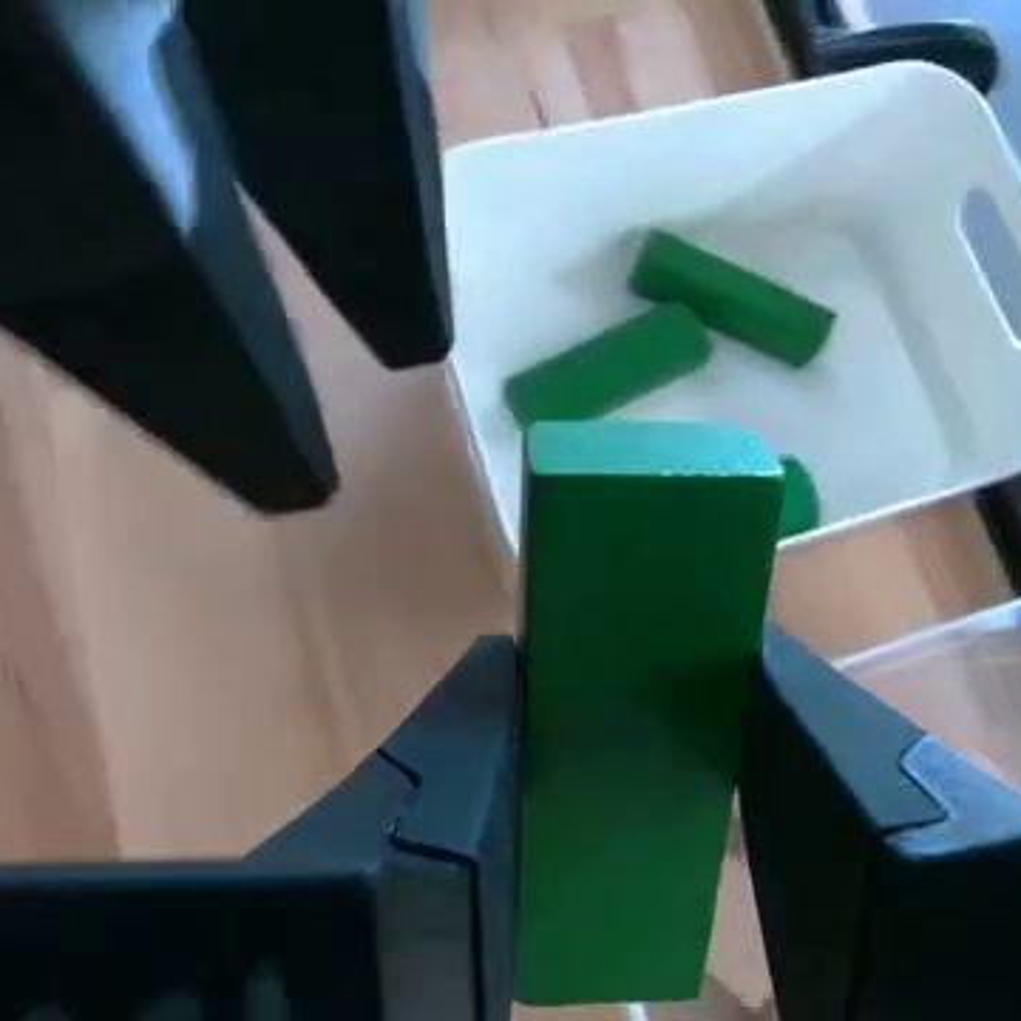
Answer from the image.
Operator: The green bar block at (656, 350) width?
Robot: 0.026 meters
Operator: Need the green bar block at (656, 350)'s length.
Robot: 0.077 meters
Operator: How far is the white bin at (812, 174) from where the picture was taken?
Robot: 0.352 meters
